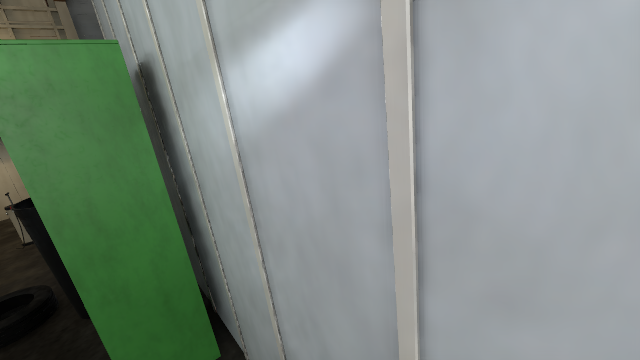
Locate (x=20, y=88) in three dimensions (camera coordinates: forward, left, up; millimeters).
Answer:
(1055, 1157, 354)

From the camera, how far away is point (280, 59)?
1.758 feet

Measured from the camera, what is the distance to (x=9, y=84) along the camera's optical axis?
1.036 meters

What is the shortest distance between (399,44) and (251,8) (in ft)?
1.255

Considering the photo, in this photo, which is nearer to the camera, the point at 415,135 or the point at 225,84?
the point at 415,135

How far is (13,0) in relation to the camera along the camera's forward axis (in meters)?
4.882

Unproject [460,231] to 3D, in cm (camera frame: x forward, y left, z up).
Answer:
(35.0, -18.0, -6.6)

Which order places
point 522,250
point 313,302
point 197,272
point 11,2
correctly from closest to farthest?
point 522,250 < point 313,302 < point 197,272 < point 11,2

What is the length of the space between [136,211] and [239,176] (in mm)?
848

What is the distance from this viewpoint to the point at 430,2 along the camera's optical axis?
0.974ft

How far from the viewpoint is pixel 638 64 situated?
201mm

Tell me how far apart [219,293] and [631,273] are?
1985mm

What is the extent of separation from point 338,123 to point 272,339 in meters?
1.085

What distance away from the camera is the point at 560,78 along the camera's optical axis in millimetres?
236

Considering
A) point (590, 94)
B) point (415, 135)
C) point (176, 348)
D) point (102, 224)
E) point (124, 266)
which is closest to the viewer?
point (590, 94)

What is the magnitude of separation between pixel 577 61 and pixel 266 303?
1.129m

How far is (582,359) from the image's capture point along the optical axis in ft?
0.941

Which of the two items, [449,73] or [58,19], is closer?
[449,73]

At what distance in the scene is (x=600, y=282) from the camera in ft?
0.841

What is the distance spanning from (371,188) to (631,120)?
291 millimetres

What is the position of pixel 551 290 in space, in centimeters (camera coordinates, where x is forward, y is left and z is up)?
(29.0, -24.6, -11.7)

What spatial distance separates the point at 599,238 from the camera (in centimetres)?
24.7
